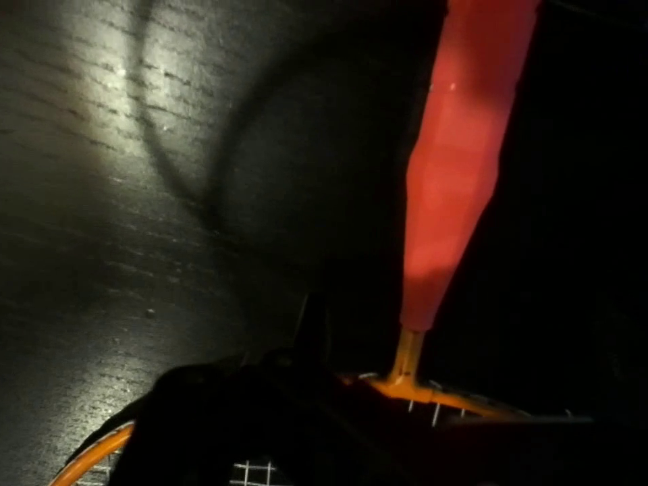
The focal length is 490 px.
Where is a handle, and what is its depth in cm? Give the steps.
Location: (451, 175)
Opposite edges: (412, 150), (498, 171)
Span in pixels = √((498 − 412)² + (171 − 150)²) = 89 px
True span ≈ 2.7 cm
Depth = focal length × true span / span in pixels = 490 × 2.7 / 89 = 14.9 cm
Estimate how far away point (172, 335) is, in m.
0.186
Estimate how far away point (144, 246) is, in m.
0.174
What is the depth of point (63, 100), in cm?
15.6
